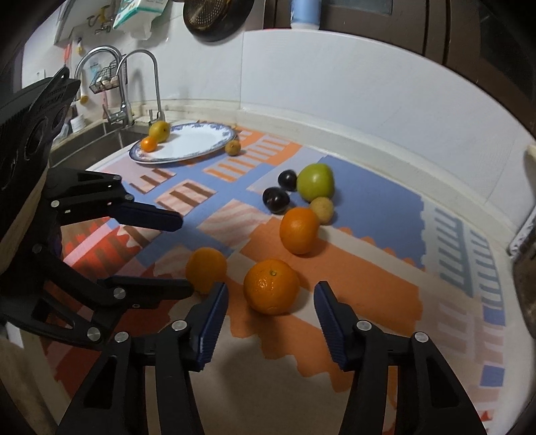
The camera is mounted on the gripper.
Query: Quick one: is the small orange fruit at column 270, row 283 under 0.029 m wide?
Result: No
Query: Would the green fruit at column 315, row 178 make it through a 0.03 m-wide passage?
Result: No
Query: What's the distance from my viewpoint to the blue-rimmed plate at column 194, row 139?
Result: 0.378 m
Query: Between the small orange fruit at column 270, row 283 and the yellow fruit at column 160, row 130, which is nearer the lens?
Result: The small orange fruit
